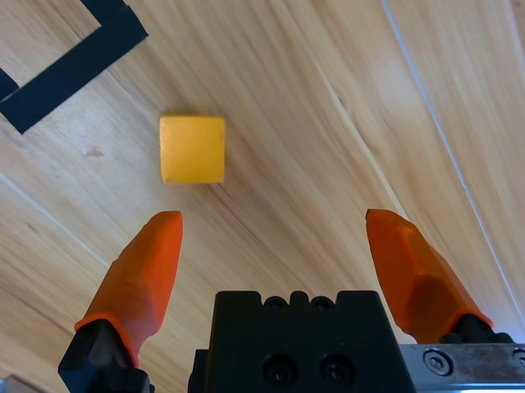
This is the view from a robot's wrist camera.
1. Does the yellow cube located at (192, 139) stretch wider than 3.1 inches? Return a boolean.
False
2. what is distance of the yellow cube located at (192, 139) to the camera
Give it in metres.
0.193 metres
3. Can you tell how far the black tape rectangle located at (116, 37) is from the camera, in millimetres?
199 millimetres
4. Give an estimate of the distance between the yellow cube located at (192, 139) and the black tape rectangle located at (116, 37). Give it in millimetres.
83 millimetres
